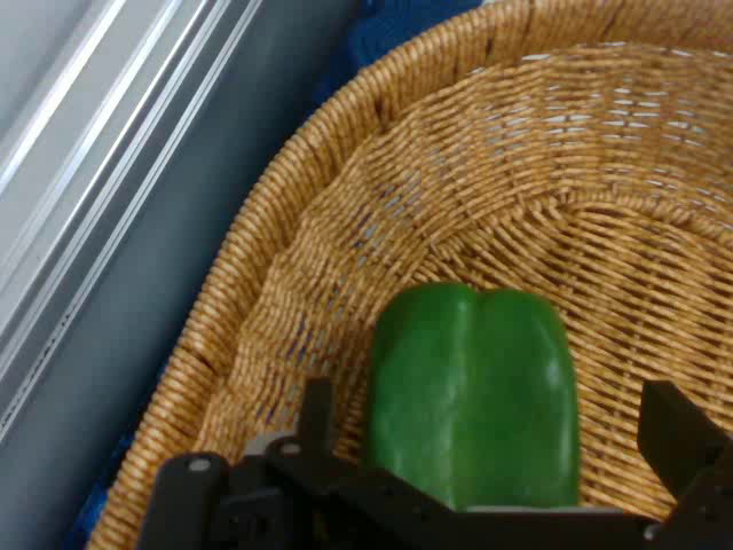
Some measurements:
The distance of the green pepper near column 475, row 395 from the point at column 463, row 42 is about 4.6 in.
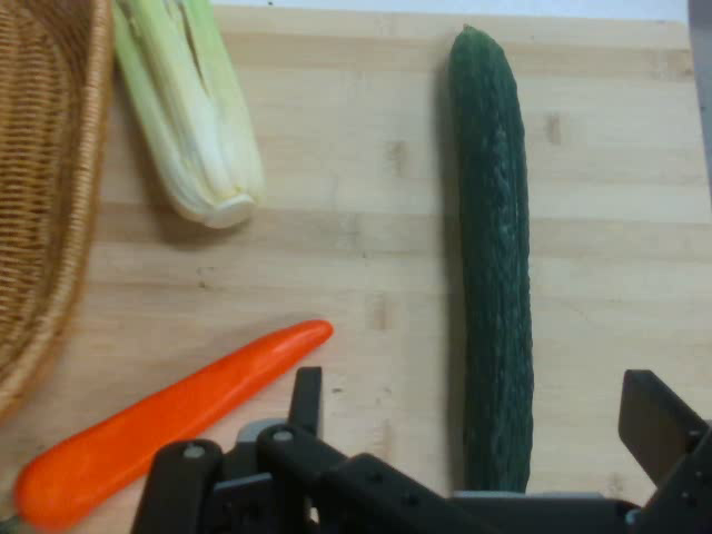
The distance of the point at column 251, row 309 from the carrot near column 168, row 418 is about 3.1 in.
